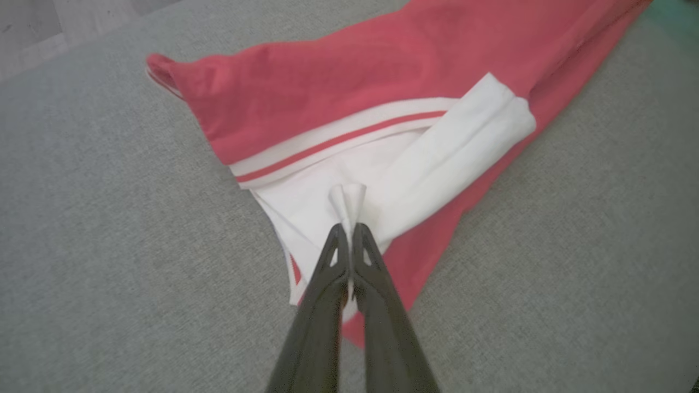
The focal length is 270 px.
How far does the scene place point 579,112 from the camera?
7.11 inches

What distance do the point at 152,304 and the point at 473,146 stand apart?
0.587ft

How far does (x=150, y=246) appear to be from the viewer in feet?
0.44

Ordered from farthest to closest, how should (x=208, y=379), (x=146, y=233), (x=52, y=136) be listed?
(x=52, y=136) > (x=146, y=233) > (x=208, y=379)

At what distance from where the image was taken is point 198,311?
0.12 m

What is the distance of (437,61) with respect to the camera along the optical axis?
0.552ft

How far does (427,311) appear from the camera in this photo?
13.2 cm

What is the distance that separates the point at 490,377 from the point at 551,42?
0.718 ft

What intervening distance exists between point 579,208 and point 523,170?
4.0 cm

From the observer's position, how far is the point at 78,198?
144mm

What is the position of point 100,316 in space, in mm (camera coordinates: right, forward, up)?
(-120, 122, -52)

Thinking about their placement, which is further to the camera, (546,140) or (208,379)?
(546,140)

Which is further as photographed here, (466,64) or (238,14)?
(238,14)

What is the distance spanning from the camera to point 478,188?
15.1 centimetres

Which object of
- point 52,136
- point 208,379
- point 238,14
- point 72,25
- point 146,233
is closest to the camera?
point 208,379

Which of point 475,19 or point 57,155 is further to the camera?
point 475,19

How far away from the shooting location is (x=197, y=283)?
0.13 metres

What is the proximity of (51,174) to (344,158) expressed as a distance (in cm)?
17.6

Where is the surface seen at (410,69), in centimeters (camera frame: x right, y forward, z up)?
(3.8, 16.5, 8.7)

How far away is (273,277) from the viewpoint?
0.433 ft

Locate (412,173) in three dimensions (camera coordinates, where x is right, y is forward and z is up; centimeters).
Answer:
(3.2, 13.5, 1.8)

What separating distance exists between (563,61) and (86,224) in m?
0.32

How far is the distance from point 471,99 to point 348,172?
0.08 meters
